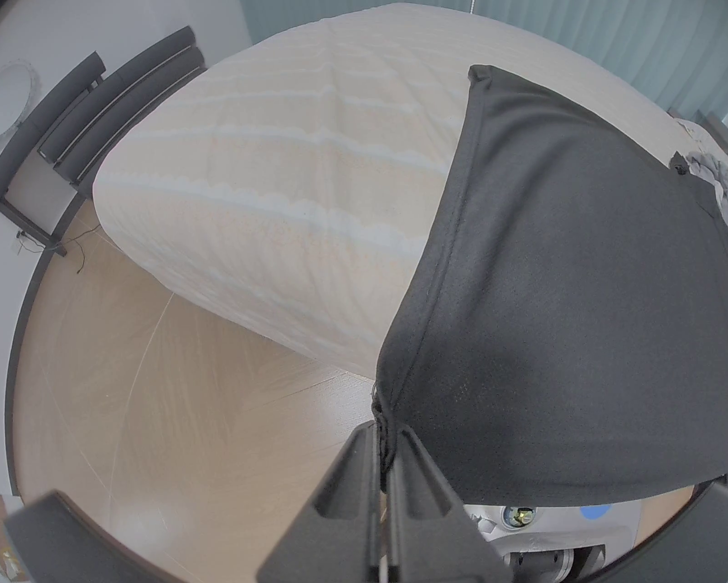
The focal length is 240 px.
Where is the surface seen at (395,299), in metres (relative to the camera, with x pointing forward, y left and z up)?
(0.140, -0.019, -0.005)

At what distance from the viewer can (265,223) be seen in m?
0.160

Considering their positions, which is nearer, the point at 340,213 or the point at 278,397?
the point at 340,213

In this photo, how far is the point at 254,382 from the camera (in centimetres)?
53.3

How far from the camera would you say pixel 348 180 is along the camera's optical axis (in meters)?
0.161

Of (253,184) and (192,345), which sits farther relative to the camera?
(192,345)

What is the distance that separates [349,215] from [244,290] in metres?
0.113

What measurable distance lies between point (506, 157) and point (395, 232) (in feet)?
0.366

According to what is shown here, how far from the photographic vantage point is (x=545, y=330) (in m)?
0.122

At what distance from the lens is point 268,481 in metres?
0.442

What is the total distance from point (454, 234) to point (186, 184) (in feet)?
0.764

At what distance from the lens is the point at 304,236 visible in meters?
0.153

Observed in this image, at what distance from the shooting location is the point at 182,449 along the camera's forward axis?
0.473 m

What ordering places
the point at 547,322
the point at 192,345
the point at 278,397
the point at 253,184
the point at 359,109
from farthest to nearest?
the point at 192,345 → the point at 278,397 → the point at 359,109 → the point at 253,184 → the point at 547,322

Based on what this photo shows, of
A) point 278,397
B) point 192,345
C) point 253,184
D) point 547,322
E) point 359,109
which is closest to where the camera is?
point 547,322

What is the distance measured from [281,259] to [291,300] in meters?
0.033

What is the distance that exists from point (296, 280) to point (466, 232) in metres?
0.114

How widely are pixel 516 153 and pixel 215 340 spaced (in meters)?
0.717

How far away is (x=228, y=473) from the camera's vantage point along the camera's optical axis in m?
0.450

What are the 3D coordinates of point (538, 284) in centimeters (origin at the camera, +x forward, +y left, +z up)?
(12.7, -10.9, 0.5)

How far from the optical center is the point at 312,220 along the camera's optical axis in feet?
0.504

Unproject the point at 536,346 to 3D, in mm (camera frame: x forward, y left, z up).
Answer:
(122, -107, -33)

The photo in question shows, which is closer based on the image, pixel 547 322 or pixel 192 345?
pixel 547 322
